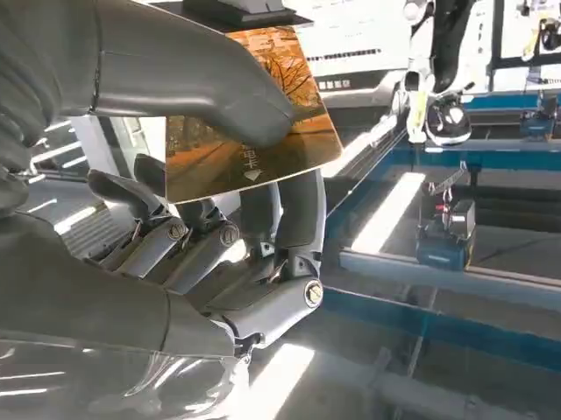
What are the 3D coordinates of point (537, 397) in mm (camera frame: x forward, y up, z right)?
(1709, -874, 1195)

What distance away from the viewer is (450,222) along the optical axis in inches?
77.70

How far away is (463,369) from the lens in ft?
6.284

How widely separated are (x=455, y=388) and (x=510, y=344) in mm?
368

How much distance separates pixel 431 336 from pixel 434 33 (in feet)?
5.174

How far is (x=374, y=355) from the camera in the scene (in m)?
2.120

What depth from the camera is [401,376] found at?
6.497 feet

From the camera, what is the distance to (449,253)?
6.601 ft

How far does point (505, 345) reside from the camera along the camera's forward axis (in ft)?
6.256

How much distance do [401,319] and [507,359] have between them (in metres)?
0.565

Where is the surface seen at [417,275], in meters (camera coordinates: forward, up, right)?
(2.286, -0.398, 0.837)

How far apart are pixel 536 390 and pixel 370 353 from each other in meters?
0.801

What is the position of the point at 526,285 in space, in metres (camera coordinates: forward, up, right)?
(1.975, -0.405, 1.312)

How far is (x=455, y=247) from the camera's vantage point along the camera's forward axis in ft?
6.574

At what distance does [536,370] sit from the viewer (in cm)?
180.8

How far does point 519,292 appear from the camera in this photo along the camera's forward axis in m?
2.000
